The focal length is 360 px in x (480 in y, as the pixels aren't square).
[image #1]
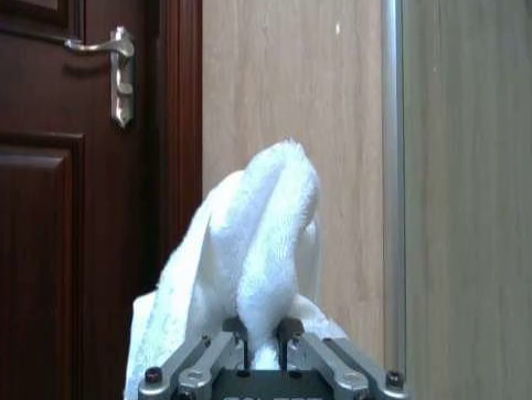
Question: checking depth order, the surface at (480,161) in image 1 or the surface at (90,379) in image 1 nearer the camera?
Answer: the surface at (90,379) in image 1

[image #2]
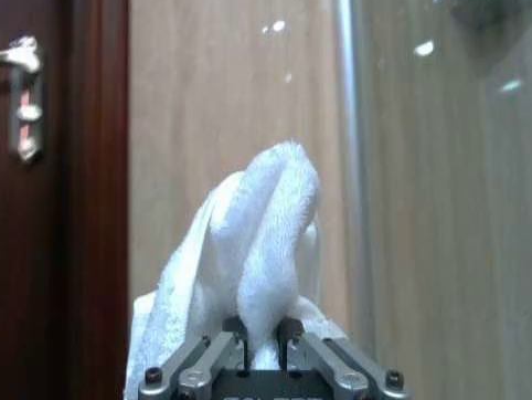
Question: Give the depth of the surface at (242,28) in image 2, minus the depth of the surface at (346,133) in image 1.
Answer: -15.9 centimeters

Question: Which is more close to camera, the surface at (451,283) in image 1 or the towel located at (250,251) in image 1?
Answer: the towel located at (250,251) in image 1

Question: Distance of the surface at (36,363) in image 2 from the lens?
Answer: 50.3 centimeters

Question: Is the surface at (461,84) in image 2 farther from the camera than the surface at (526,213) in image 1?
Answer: nope

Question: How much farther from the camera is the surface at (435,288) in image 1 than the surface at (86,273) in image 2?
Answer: 52.5 centimeters

